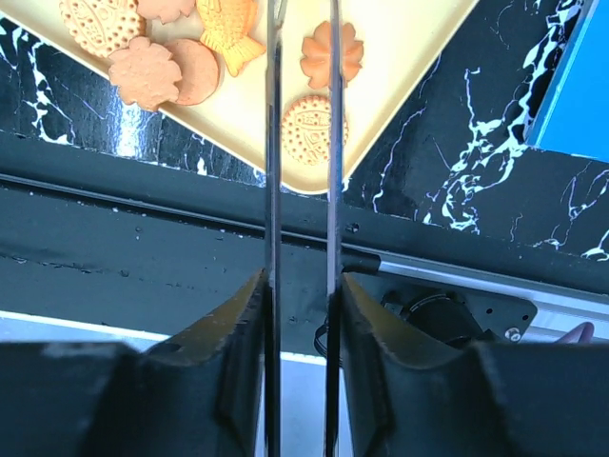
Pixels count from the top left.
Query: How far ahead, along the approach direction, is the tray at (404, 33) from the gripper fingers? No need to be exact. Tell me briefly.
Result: 0.18 meters in the pointing direction.
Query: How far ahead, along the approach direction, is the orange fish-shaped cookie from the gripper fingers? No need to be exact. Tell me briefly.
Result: 0.16 meters in the pointing direction.
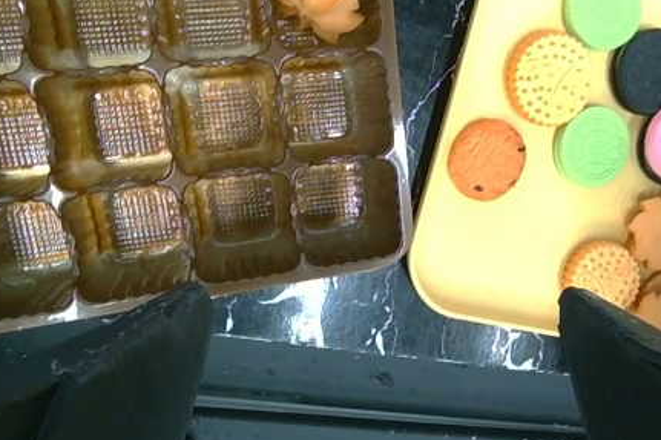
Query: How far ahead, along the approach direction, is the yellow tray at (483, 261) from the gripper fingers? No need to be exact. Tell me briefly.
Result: 0.11 meters in the pointing direction.
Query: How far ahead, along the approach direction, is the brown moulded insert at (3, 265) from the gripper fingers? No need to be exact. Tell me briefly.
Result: 0.06 meters in the pointing direction.
